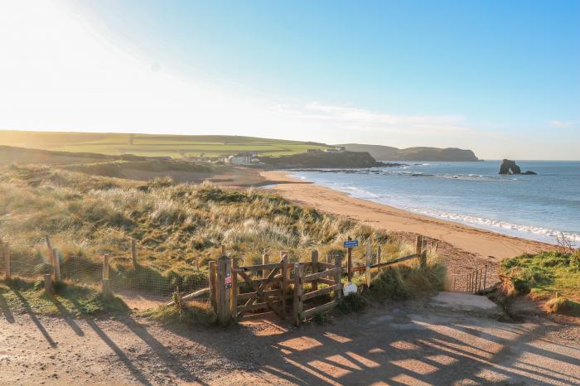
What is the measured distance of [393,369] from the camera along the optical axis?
313 inches

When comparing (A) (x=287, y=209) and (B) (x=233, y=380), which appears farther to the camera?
(A) (x=287, y=209)

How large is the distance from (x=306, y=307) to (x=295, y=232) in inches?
450

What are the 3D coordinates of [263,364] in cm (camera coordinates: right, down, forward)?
(-52, 329, 805)

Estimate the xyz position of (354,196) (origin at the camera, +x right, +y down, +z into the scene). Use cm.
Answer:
(795, 46, 5181)

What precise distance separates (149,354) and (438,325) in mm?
6645

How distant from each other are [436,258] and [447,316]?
383 centimetres

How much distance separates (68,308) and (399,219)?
2742 cm

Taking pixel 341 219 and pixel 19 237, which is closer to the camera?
pixel 19 237

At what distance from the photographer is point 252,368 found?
7875 mm

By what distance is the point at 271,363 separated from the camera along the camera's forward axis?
8086mm

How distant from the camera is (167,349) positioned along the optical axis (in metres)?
8.45

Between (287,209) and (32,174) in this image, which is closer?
(287,209)

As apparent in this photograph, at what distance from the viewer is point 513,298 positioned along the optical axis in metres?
12.2

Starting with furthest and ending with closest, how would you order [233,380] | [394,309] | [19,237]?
[19,237]
[394,309]
[233,380]

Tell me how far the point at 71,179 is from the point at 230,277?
103 feet

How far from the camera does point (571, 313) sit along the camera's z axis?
1061 centimetres

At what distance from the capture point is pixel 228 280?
929 centimetres

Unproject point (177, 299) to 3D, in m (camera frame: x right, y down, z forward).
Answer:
(-2.66, 2.53, 9.93)

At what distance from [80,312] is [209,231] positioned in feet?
34.6

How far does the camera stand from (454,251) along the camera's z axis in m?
22.1

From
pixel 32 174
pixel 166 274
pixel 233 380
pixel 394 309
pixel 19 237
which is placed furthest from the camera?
pixel 32 174

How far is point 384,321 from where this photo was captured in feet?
34.0
